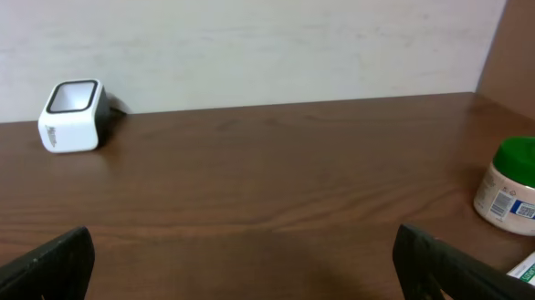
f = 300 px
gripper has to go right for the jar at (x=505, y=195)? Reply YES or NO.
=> YES
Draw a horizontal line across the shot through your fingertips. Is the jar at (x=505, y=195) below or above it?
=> In the shot, the jar at (x=505, y=195) is above the fingertips.
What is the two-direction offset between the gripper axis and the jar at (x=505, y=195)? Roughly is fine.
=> You'd move 26 cm right and 10 cm down.
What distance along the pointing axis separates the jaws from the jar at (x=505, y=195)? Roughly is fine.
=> The jar at (x=505, y=195): 17 cm.
